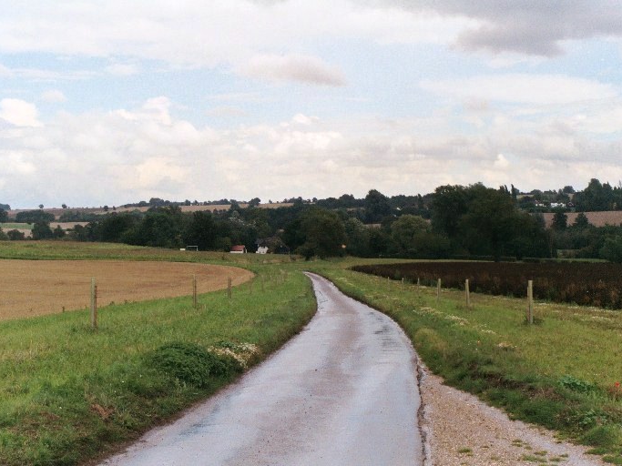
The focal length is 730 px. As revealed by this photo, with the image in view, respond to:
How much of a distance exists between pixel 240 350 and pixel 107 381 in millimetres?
5788

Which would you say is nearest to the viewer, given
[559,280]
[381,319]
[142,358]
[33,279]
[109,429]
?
[109,429]

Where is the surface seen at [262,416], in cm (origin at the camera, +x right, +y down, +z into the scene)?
(-79, 300, 1193)

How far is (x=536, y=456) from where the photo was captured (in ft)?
30.0

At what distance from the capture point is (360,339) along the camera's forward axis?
77.2 feet

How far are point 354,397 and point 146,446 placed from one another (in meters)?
4.59

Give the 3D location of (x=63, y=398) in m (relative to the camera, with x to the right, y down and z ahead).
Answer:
(-3.78, 2.52, 11.10)

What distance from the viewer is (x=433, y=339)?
833 inches

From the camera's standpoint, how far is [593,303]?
125 ft

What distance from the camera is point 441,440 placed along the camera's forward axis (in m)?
10.4

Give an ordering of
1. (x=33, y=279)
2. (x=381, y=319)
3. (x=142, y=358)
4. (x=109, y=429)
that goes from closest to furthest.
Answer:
1. (x=109, y=429)
2. (x=142, y=358)
3. (x=381, y=319)
4. (x=33, y=279)

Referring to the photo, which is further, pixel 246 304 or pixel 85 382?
pixel 246 304

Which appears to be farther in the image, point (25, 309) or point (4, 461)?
point (25, 309)

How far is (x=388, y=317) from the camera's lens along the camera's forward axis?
3339cm

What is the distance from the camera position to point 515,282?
49.0m

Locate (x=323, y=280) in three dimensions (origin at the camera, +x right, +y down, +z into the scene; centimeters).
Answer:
(136, 513, 7833)

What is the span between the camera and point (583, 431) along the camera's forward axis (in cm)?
1015

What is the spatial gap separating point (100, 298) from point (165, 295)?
13.8 feet

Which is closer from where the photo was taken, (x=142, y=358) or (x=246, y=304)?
(x=142, y=358)

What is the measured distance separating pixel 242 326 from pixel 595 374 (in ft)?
39.9

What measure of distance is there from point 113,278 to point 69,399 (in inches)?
2339

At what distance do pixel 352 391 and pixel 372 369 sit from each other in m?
3.08

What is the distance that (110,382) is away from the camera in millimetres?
12592
